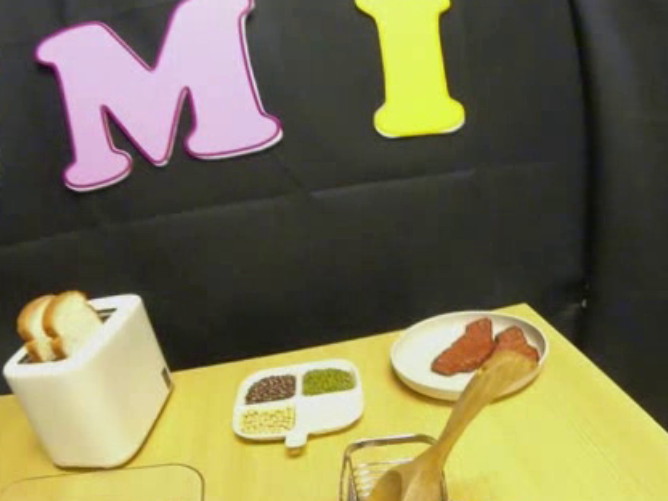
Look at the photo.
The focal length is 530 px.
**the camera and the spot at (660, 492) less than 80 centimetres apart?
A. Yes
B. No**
A

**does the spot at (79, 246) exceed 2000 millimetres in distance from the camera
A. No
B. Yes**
A

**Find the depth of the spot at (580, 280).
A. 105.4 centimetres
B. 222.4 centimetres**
A

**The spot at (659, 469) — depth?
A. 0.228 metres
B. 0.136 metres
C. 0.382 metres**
C

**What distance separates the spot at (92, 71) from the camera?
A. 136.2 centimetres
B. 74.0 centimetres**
B

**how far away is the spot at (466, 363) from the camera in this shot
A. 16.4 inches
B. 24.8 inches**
B

